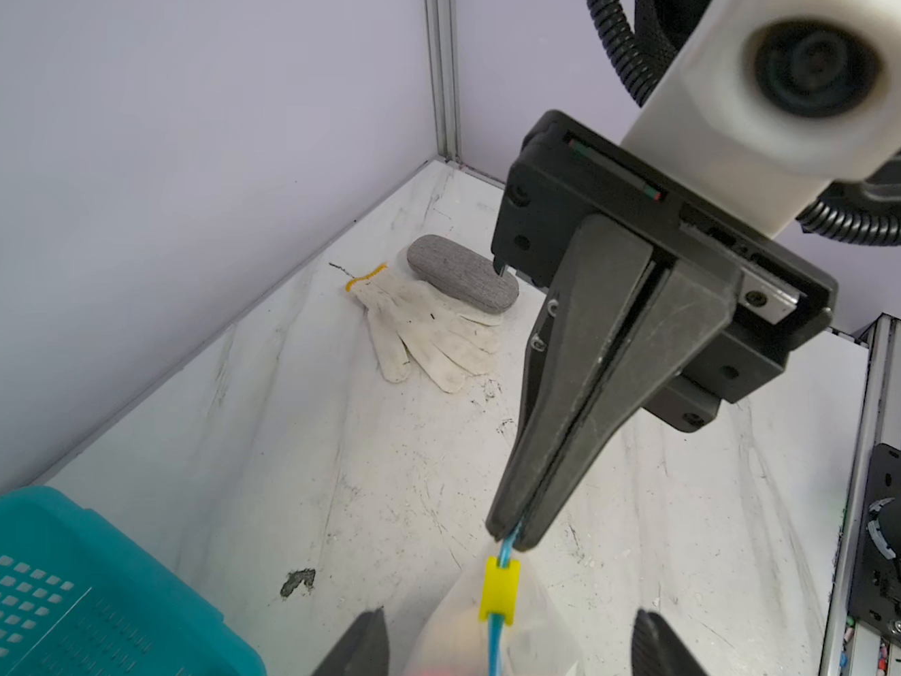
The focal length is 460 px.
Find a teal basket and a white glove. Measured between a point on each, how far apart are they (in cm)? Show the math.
Teal basket: pixel (60, 675), depth ≈ 36.7 cm
White glove: pixel (419, 323), depth ≈ 57.5 cm
Gap in the image plane ≈ 37.7 cm
Depth gap = 57.5 − 36.7 = 20.8 cm
Total distance = √(gap in the image plane² + depth gap²) = √(37.7² + 20.8²) = 43.1 cm
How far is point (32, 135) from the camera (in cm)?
36.4
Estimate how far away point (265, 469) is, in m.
0.472
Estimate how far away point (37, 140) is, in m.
0.368
